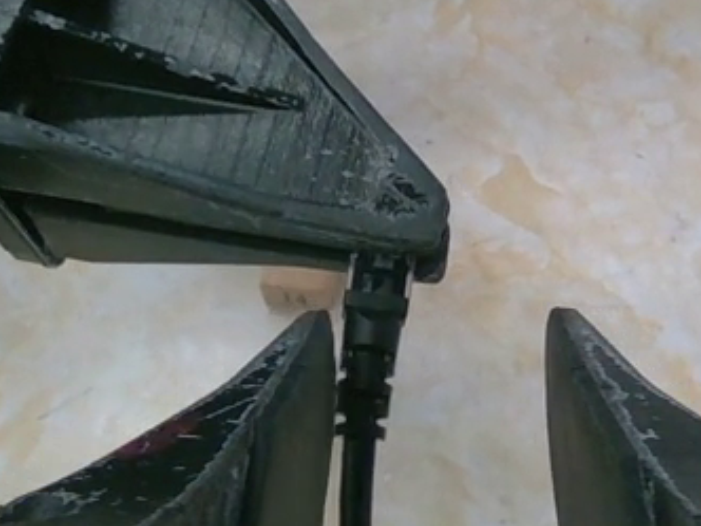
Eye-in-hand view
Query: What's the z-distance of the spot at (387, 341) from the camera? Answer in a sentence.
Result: The camera sees the spot at (387, 341) at a depth of 0.158 metres.
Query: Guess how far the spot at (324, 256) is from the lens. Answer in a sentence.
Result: The spot at (324, 256) is at a depth of 0.167 metres.
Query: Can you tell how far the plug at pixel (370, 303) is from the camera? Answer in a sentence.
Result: The estimated depth of the plug at pixel (370, 303) from the camera is 0.159 metres.
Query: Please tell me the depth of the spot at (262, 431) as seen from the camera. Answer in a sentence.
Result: The spot at (262, 431) lies at roughly 0.097 metres from the camera.
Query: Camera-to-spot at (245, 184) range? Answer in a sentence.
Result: The depth at the spot at (245, 184) is 0.161 metres.
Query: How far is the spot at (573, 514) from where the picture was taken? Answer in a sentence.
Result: The distance from the camera to the spot at (573, 514) comes out to 0.111 metres.
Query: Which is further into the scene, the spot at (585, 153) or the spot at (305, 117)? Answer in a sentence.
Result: Comparing how far the spot at (585, 153) and the spot at (305, 117) are from the camera, the farther is the spot at (585, 153).
